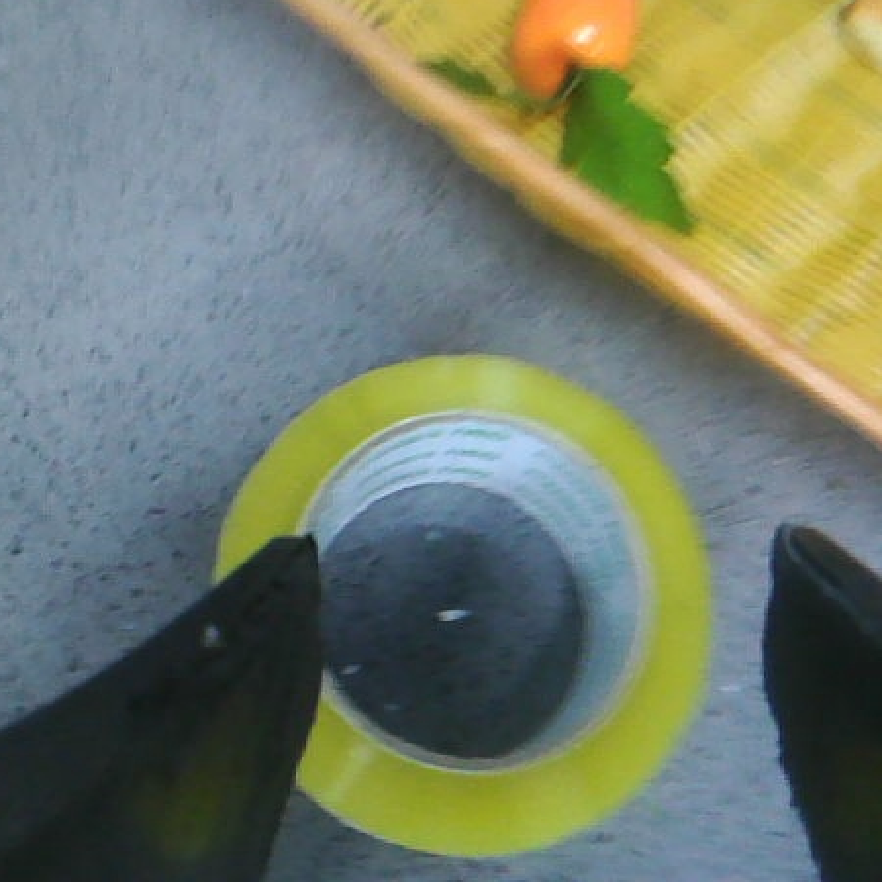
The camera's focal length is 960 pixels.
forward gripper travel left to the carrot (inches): 9.0
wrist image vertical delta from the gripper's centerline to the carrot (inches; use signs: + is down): -2.7
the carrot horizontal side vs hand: right
